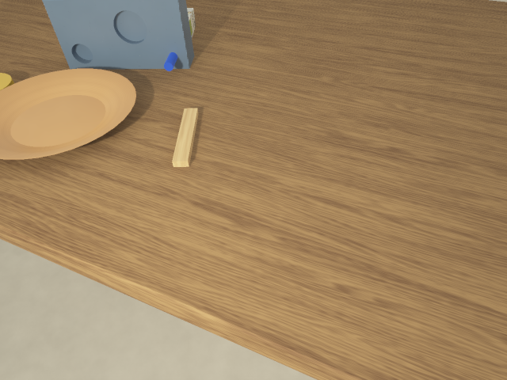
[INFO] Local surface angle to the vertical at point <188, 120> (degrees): 90 degrees
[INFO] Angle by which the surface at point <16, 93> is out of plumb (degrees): 66 degrees
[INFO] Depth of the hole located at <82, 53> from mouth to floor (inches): 0.5 inches
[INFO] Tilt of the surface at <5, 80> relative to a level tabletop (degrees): 1 degree
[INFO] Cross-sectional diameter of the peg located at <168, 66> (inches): 0.5 inches
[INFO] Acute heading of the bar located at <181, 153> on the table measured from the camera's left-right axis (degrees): 90 degrees
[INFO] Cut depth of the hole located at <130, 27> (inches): 0.3 inches
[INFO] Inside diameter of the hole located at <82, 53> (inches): 1.2 inches
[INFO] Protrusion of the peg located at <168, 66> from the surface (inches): 1.3 inches
